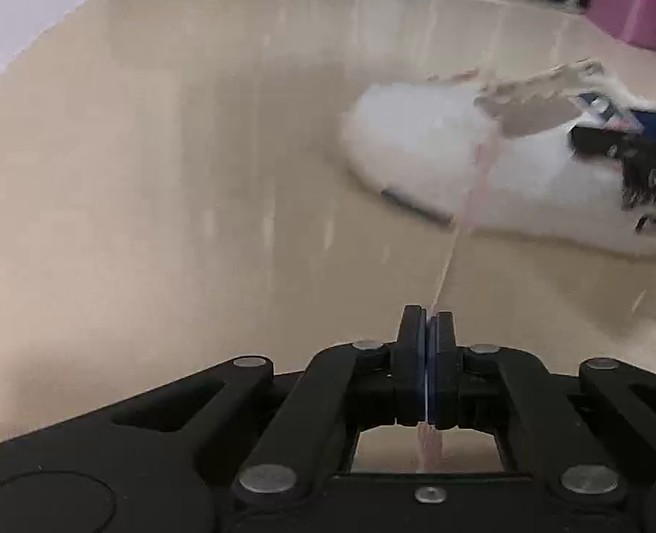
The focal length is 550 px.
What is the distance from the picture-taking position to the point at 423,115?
29.7 cm

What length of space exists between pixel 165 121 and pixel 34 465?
1.068 feet

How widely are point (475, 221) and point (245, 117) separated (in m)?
0.18

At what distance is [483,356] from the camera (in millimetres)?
107

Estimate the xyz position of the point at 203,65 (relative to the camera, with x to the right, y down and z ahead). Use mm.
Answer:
(-109, -163, 431)

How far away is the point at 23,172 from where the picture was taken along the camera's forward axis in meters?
0.30

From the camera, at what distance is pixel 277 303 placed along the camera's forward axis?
0.814ft

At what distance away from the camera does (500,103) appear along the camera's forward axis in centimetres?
28.6

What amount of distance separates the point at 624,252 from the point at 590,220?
0.04 metres

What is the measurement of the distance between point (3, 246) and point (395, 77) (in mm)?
348

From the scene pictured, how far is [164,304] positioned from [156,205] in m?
0.07

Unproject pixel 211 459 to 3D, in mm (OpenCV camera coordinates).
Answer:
(-18, 28, 75)

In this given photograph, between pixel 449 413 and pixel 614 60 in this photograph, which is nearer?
pixel 449 413

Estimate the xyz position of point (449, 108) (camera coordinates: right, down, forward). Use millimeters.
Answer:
(67, -89, 293)

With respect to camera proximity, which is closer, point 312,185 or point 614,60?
point 312,185

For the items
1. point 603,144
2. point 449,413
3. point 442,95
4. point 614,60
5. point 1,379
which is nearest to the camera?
point 449,413

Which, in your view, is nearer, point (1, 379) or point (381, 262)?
point (1, 379)

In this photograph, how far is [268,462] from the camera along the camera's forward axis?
68 mm

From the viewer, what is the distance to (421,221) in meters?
0.30

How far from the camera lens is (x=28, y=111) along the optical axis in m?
0.35

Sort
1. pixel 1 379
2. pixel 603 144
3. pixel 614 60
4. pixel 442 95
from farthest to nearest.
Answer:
1. pixel 614 60
2. pixel 442 95
3. pixel 603 144
4. pixel 1 379

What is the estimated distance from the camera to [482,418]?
0.10 m

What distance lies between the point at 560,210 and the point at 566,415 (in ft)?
0.76
